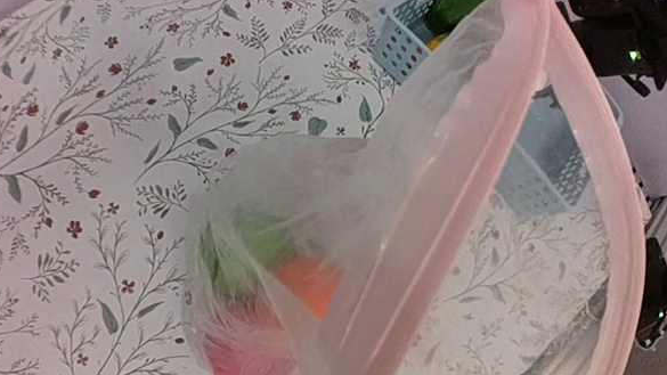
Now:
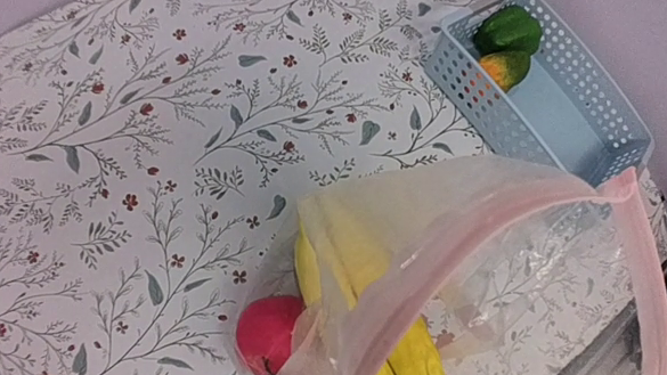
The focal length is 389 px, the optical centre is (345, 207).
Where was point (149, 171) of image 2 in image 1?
[91, 194]
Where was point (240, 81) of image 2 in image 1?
[175, 87]
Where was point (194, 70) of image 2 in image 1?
[128, 80]
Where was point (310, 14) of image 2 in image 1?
[247, 6]
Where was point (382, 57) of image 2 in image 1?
[326, 46]
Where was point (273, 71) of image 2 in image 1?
[210, 72]
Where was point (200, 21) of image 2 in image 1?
[131, 25]
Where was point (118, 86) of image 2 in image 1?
[52, 105]
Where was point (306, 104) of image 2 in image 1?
[246, 105]
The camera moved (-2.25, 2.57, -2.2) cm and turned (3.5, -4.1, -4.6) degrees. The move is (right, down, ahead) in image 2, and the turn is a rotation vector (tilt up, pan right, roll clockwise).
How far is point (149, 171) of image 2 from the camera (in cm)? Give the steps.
In image 1: (91, 194)
Lens distortion: too large to triangulate
Estimated depth: about 36.2 cm
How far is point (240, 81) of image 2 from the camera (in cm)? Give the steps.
In image 1: (175, 87)
Lens distortion: too large to triangulate
Estimated depth: about 40.7 cm
